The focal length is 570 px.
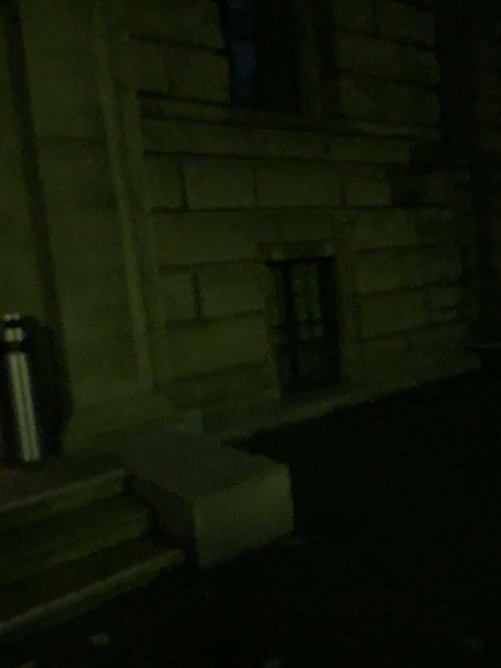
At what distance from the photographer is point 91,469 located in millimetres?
3654

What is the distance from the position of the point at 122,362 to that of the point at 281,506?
189 cm

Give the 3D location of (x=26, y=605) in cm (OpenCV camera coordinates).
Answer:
(-108, 134, 273)

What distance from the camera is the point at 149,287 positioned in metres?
4.98

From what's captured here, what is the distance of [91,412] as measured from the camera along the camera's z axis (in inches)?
170

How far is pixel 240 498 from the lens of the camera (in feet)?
10.5

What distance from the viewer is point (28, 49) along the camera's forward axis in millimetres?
4137

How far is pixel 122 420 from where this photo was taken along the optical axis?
452cm

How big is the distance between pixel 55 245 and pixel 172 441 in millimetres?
1686

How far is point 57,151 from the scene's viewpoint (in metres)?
4.22

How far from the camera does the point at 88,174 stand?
4.34 meters

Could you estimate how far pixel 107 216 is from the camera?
444 cm

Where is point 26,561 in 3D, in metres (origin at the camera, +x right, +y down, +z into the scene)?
(-1.17, 1.22, 2.96)

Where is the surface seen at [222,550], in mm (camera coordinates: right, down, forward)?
(-152, 1232, 3117)
